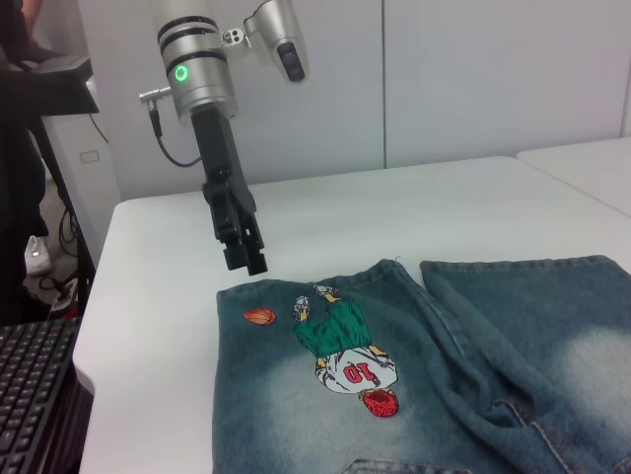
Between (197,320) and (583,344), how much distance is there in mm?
324

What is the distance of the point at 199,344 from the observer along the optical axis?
1.663ft

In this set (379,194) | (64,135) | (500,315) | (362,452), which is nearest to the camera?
(362,452)

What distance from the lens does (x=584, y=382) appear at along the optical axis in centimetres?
42.7

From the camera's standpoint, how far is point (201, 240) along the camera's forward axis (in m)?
0.709

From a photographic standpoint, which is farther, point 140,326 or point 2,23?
point 2,23

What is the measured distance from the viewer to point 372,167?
0.889 m

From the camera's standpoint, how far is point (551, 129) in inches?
35.66

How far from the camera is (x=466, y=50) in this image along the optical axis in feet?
2.715

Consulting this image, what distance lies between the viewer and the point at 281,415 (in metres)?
0.418

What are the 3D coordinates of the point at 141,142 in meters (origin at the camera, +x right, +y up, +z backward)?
(-0.251, 0.133, -0.836)

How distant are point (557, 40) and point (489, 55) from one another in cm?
9.8

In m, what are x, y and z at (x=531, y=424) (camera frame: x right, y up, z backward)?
(0.130, -0.115, -0.374)

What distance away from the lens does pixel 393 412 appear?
0.413 meters

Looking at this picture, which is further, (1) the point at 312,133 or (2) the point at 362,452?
(1) the point at 312,133

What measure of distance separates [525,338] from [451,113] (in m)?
0.470

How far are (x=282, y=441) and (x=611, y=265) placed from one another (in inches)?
14.28

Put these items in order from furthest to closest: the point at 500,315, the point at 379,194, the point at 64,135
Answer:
the point at 64,135
the point at 379,194
the point at 500,315

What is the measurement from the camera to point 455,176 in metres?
0.838

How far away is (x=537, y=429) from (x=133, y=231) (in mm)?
547

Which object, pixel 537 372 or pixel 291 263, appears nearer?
pixel 537 372

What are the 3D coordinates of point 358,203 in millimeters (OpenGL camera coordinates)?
(47, 44, -768)

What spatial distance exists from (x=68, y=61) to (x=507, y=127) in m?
1.263
